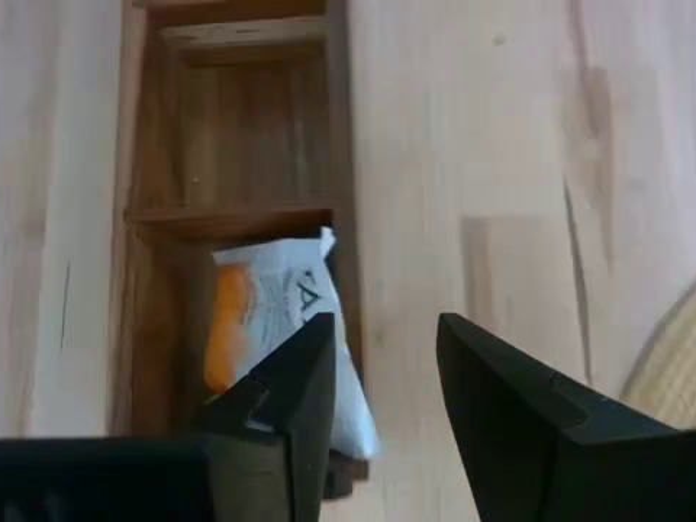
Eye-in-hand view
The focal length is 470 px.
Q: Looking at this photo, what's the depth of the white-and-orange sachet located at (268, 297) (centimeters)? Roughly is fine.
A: around 14 cm
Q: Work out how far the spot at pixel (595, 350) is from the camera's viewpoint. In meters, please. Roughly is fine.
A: around 0.18 m
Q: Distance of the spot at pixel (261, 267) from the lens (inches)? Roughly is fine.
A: around 6 in
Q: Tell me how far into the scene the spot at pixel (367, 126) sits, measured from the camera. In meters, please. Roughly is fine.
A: around 0.20 m
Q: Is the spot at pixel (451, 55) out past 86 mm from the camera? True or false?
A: true
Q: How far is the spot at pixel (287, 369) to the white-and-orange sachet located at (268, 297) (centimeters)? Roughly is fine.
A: around 7 cm
